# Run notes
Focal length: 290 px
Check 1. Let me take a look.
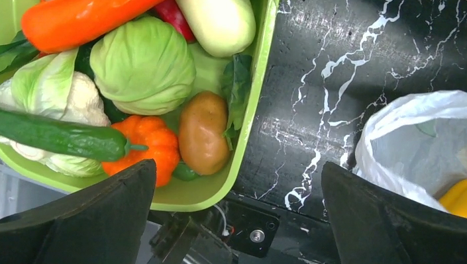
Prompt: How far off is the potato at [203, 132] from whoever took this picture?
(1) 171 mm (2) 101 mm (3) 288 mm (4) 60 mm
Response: 3

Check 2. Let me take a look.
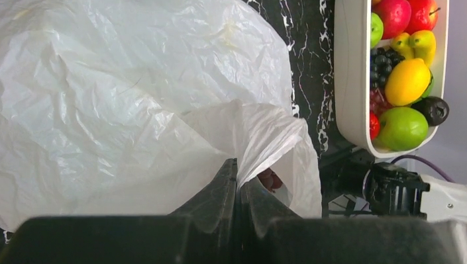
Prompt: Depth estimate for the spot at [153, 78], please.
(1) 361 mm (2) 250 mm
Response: 2

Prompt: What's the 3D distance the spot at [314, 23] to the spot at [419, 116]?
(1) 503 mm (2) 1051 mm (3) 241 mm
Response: 3

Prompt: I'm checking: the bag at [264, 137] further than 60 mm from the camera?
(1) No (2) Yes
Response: 2

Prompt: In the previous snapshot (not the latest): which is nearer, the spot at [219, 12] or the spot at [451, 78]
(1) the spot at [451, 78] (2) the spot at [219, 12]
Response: 2

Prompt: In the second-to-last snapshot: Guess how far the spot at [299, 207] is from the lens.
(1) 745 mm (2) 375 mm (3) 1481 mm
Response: 2

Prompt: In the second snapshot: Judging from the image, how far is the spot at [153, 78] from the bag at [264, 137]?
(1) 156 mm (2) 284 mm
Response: 1

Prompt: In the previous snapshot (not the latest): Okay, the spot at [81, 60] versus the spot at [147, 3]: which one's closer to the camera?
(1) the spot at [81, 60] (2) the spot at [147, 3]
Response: 2

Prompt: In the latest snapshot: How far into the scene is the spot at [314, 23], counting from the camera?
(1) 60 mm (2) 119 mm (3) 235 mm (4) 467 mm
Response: 4

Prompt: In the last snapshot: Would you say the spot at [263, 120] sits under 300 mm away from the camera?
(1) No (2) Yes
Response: 2

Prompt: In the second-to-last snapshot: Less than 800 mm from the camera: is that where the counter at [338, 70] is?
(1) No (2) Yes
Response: 2

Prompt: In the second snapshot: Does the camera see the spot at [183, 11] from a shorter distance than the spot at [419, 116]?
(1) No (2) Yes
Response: 2

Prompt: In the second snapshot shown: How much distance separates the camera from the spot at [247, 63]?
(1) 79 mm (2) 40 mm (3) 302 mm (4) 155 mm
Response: 3

